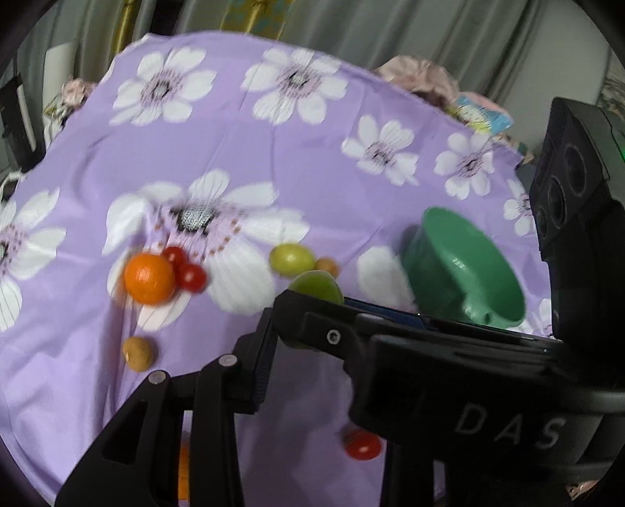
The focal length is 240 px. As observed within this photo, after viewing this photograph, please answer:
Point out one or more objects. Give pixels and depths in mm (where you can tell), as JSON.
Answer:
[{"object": "small green fruit", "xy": [291, 259], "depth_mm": 228}, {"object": "lone red tomato", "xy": [362, 443], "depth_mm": 129}, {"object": "tan fruit", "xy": [328, 267]}, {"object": "purple flowered cloth", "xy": [273, 154], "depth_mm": 406}, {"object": "green bowl", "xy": [466, 269], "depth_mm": 324}, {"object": "orange", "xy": [149, 277], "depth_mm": 151}]

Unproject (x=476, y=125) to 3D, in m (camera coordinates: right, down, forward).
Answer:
(0.489, -0.384, 0.522)

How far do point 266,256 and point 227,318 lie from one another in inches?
3.09

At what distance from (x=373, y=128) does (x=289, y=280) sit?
507 mm

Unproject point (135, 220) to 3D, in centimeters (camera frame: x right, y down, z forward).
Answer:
(-17.3, -3.3, 18.8)

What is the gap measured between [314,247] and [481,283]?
0.894ft

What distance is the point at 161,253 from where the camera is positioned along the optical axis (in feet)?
0.622

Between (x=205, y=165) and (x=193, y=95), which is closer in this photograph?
(x=205, y=165)

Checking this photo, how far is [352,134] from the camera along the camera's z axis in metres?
0.542

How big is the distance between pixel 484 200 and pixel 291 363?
0.762 metres

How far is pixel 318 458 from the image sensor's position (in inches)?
5.11

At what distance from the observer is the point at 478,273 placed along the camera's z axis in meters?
0.313

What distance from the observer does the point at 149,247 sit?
194 mm

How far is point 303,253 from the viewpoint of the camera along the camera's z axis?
234 mm

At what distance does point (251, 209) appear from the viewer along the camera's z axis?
0.273 m

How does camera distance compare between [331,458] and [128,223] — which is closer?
[331,458]

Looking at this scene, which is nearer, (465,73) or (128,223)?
(128,223)

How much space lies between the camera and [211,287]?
206 mm
